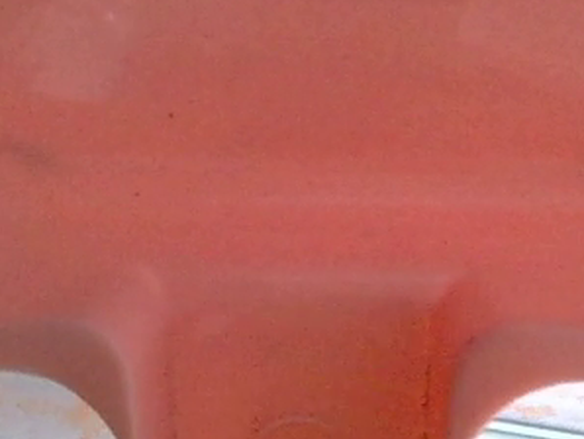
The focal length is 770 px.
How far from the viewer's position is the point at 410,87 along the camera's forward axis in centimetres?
8.0

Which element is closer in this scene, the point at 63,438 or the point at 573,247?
the point at 573,247

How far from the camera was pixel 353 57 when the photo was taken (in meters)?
0.08

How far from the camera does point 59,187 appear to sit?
7.9 centimetres

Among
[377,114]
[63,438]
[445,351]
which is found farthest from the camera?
[63,438]

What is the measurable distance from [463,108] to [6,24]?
4.8 cm

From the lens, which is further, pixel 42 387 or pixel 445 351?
pixel 42 387

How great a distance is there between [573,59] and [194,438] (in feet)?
0.17

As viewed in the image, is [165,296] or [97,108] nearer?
[165,296]

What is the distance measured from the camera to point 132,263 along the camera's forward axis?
0.215 feet

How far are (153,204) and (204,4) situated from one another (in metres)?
0.02

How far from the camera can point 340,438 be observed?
0.208ft

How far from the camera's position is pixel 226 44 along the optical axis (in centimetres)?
8.0

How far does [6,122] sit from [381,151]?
0.131ft

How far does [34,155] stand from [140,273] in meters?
0.03

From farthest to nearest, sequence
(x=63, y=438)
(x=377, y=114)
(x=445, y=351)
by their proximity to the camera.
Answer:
(x=63, y=438) > (x=377, y=114) > (x=445, y=351)

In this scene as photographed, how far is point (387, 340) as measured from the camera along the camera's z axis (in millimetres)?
62

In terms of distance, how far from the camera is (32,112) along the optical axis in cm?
8.3

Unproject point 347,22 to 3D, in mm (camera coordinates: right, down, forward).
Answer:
(6, -20, 79)

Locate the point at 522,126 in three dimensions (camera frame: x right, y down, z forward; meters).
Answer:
(0.024, -0.009, 0.080)

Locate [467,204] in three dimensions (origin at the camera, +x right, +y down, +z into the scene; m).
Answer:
(0.017, -0.001, 0.076)

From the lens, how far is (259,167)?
0.268ft
